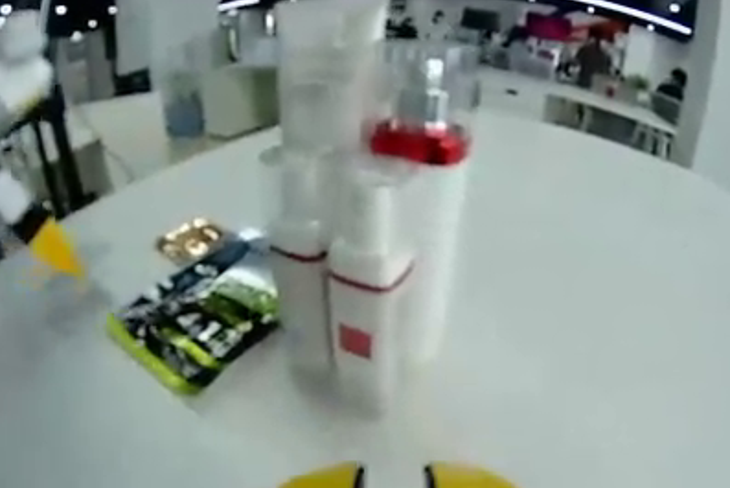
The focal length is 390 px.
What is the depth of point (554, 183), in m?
0.489
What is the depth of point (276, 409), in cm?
19.0
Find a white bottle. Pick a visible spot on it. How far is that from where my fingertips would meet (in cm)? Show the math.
Where the fingertips would meet: pixel (428, 452), depth ≈ 12.8 cm
White bottle: pixel (370, 269), depth ≈ 13.7 cm
Forward = object depth − fingertip depth = 13.7 − 12.8 = 0.9 cm
Right of the fingertips ≈ -2.0 cm
Down from the fingertips ≈ -6.4 cm
Straight-line distance = √(forward² + right² + down²) = √(0.9² + (-2.0)² + (-6.4)²) = 6.8 cm
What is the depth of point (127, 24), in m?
2.621
